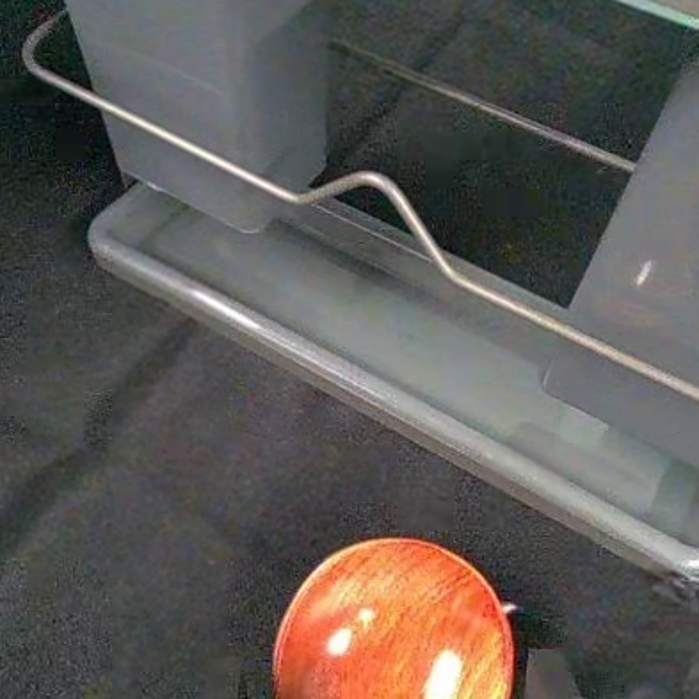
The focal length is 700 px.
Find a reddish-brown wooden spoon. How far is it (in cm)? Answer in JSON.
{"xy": [393, 660], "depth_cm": 18.5}
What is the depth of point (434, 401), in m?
0.229
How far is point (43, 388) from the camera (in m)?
0.236
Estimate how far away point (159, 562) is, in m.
0.210
